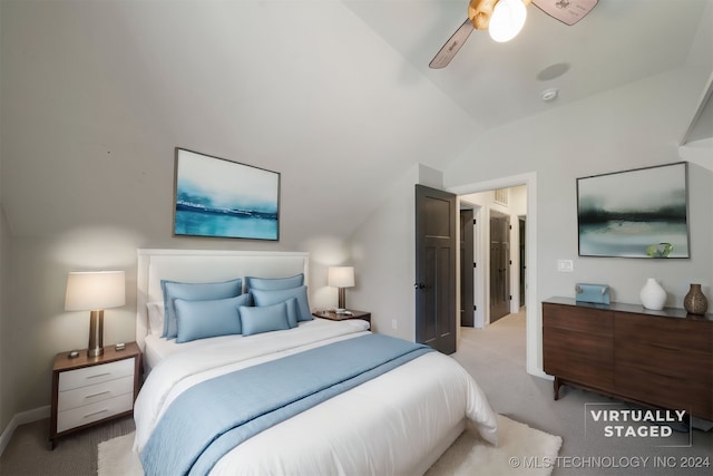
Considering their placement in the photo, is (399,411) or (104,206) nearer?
(399,411)

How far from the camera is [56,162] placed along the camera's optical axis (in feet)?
6.43

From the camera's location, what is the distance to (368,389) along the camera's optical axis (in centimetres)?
149

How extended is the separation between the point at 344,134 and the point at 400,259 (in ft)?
5.54

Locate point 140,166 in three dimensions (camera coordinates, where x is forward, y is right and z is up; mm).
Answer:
(2270, -1696, 561)

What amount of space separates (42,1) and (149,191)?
1256 millimetres

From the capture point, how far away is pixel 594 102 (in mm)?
2791

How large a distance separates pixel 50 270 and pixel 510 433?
3608 millimetres

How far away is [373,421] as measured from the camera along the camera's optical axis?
128cm

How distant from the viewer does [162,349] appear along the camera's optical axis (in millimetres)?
2172

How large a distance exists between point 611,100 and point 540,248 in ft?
4.91

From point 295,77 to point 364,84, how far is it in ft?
1.93

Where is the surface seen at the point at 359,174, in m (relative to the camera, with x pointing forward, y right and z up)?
(3.33, 0.03, 0.73)

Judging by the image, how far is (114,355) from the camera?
2178 millimetres

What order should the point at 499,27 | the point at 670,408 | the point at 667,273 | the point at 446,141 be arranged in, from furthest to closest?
the point at 446,141 > the point at 667,273 > the point at 670,408 > the point at 499,27

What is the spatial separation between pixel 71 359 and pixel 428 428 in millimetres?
2512

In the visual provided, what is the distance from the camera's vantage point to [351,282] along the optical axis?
12.3ft

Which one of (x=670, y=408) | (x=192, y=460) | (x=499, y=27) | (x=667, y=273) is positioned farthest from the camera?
(x=667, y=273)

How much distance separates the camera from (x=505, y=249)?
19.0 ft

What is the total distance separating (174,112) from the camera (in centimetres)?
210

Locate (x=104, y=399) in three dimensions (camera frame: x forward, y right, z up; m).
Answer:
(2.07, -1.81, -1.16)

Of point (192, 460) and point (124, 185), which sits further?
point (124, 185)

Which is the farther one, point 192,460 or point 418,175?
point 418,175
